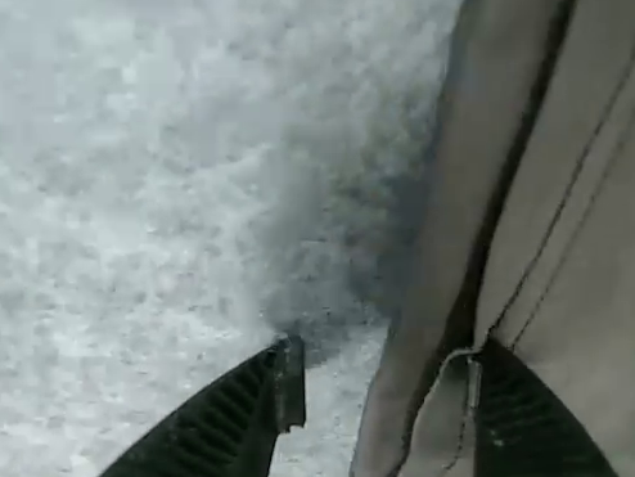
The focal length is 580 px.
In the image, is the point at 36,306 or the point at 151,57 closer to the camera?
the point at 151,57

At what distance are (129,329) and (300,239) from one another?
0.132ft

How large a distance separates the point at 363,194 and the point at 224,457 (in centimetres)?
4.8

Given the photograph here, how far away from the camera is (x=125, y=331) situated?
116 mm

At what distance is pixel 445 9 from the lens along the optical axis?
0.266 feet

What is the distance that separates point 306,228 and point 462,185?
0.027m

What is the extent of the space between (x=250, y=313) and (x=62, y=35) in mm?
58

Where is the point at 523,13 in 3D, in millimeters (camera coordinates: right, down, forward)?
(28, -31, 82)

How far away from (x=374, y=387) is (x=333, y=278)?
33mm

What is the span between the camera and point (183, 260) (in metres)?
0.106

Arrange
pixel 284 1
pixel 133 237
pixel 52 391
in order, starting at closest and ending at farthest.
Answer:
pixel 284 1 < pixel 133 237 < pixel 52 391

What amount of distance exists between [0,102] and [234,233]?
40 mm

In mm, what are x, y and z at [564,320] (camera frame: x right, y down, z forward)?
(50, 17, 117)

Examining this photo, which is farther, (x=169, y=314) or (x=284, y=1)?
(x=169, y=314)

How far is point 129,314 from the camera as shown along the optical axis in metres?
0.113

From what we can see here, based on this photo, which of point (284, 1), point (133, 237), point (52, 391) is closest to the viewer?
point (284, 1)

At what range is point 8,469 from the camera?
0.145 metres

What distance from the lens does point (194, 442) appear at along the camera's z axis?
0.311 ft

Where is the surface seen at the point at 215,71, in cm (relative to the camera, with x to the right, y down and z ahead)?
(-1.5, -2.4, 8.5)

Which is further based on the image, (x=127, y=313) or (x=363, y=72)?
(x=127, y=313)

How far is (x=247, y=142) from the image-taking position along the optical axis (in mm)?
92

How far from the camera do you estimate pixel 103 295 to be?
4.33 inches

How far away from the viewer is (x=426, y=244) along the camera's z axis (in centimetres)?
10.6
